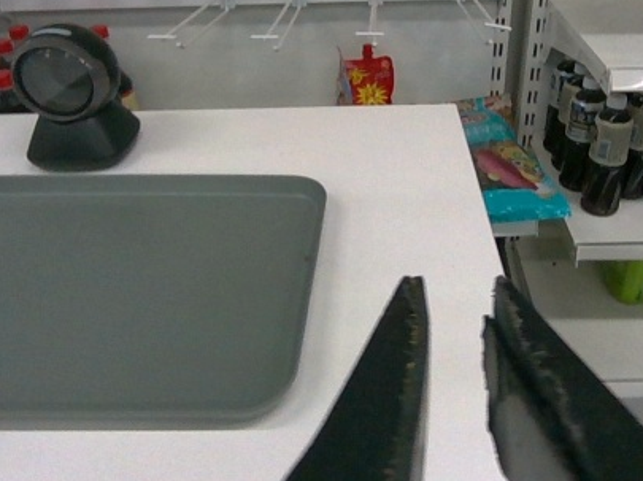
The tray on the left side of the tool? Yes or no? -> yes
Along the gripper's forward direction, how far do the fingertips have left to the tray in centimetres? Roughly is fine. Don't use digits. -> twenty-three centimetres
